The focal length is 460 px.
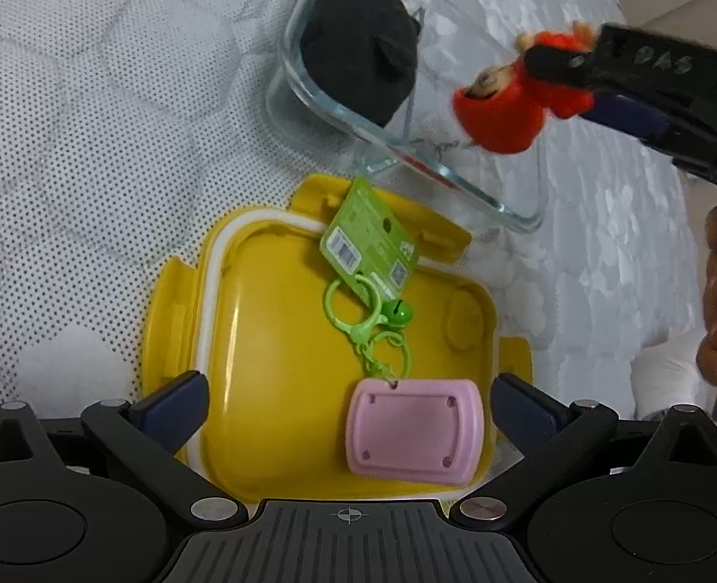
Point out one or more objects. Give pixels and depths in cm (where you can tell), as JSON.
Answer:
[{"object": "black plush", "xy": [360, 57], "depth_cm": 19.4}, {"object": "yellow box", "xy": [275, 352], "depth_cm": 19.6}, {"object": "clear glass container", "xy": [469, 187]}, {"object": "green tag", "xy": [372, 234], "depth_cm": 22.1}, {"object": "green clasp", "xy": [366, 313], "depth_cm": 22.7}, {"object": "pink keychain block", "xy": [410, 431], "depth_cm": 18.7}]

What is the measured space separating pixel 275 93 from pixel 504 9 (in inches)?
14.15

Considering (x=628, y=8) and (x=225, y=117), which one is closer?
(x=225, y=117)

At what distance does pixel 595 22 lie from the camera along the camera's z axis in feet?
2.246

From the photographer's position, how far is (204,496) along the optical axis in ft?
0.216

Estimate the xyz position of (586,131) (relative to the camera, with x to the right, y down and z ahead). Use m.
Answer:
(0.279, -0.191, 0.482)

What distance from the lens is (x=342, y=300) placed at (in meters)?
0.220

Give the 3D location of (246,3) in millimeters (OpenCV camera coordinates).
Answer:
(-66, -168, 224)

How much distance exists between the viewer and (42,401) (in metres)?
0.137

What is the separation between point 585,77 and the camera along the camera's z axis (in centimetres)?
16.1

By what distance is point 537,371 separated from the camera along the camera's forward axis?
319 millimetres

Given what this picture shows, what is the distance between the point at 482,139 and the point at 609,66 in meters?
0.093

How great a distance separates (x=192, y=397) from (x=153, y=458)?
0.168ft

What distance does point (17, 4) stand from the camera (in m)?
0.140

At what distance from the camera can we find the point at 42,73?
15.0 centimetres

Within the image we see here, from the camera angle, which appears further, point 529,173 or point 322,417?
point 529,173

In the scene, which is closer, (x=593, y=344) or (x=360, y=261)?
(x=360, y=261)
